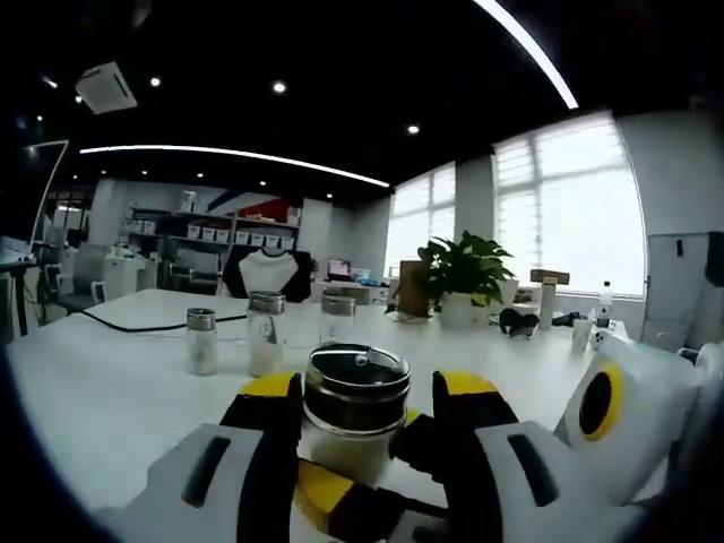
* **farther of the point at x=439, y=223 and the seasoning bottle at pixel x=355, y=410:** the point at x=439, y=223
* **the seasoning bottle at pixel x=355, y=410 to the point at x=382, y=285 dist:** 3.60 m
* **the point at x=382, y=285 camera distance:** 3.66 m
